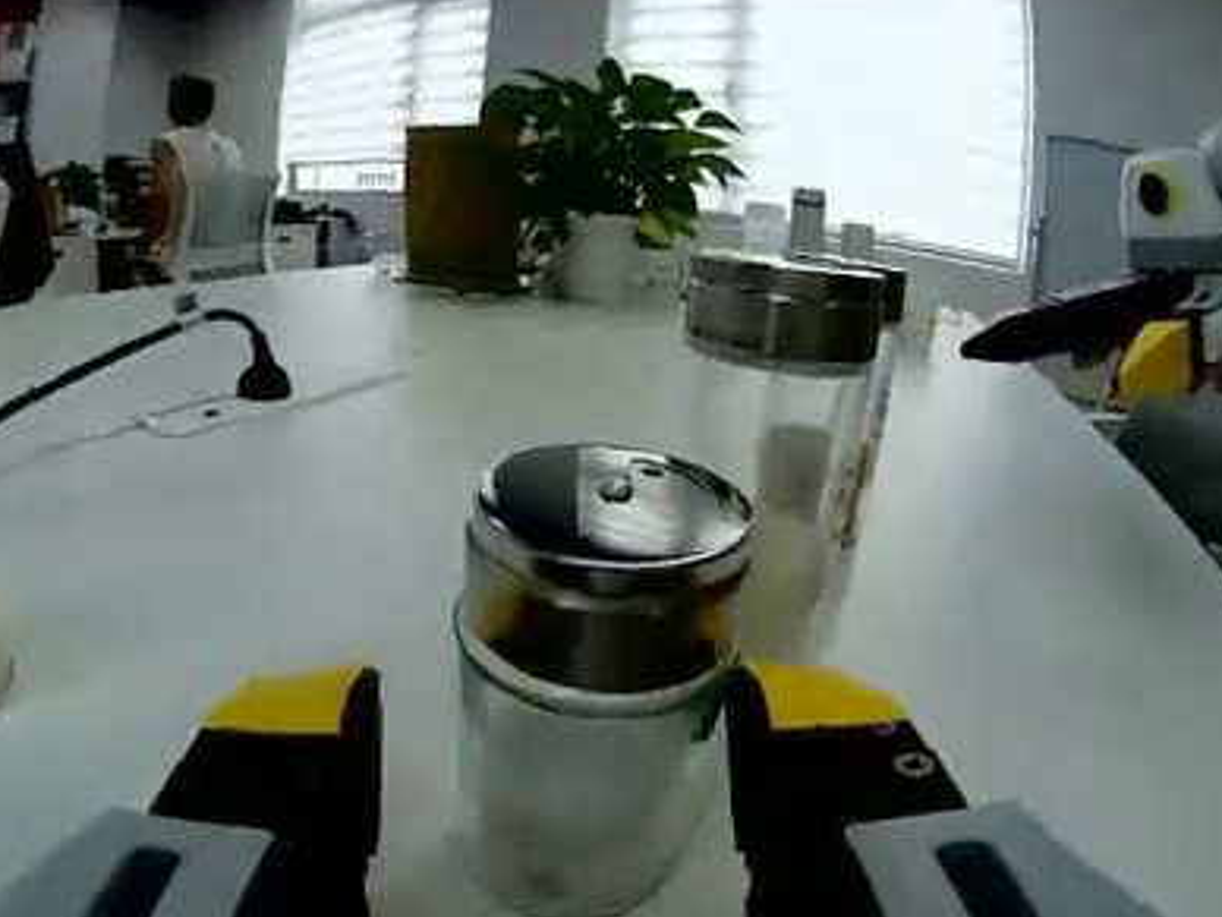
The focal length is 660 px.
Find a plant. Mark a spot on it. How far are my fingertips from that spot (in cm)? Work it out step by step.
Where the fingertips would meet: at (548, 636), depth ~ 12.4 cm
Plant: at (625, 143), depth ~ 87.1 cm
Forward = object depth - fingertip depth = 87.1 - 12.4 = 74.7 cm
Right of the fingertips ~ 9.0 cm
Down from the fingertips ~ -37.7 cm
Distance = sqrt(forward**2 + right**2 + down**2) = sqrt(74.7**2 + 9.0**2 + (-37.7)**2) = 84.2 cm
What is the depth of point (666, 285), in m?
0.955
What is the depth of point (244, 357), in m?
0.486
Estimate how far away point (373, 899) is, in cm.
9.7
